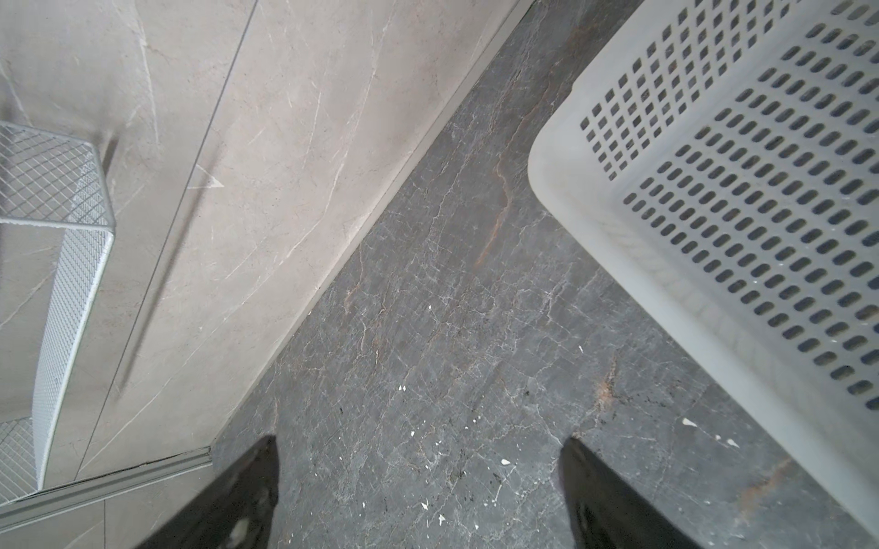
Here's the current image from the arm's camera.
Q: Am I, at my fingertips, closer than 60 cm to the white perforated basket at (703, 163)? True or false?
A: True.
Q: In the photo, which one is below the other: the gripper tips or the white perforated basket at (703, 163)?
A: The gripper tips.
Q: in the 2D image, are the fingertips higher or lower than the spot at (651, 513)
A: Higher.
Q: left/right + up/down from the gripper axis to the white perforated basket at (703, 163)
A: 22.3 cm right; 5.3 cm up.
